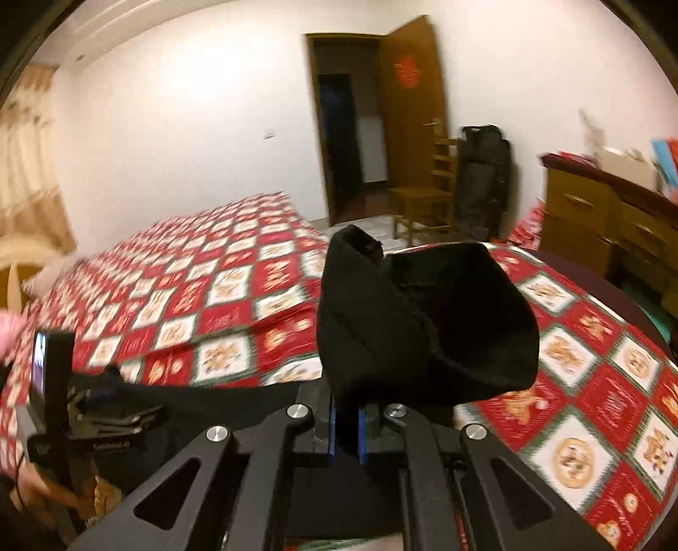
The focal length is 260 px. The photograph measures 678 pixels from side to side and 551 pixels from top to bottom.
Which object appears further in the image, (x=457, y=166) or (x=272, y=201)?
(x=457, y=166)

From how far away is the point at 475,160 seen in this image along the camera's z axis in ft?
4.739

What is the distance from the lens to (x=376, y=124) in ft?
11.960

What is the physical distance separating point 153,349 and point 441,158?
2118 mm

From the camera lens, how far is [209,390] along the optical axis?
0.242 m

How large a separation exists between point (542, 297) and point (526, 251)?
0.144 metres

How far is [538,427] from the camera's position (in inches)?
6.30

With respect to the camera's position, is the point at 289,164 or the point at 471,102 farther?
the point at 289,164

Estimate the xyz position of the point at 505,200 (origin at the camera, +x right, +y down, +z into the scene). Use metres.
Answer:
(1.038, -0.579, 1.347)

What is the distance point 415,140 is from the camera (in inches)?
79.05

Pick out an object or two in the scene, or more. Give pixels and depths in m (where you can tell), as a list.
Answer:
- pants [424, 322]
- wooden chair [424, 195]: 1.716 m

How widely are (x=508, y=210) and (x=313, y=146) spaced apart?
70.18 inches

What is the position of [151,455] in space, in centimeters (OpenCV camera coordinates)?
(-18.5, 15.8, 16.3)

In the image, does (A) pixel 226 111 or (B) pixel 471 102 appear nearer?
(B) pixel 471 102

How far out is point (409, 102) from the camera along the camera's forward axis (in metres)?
1.861

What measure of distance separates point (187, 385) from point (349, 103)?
4330mm

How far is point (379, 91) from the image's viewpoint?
219.1 cm

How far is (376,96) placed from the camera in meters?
3.392
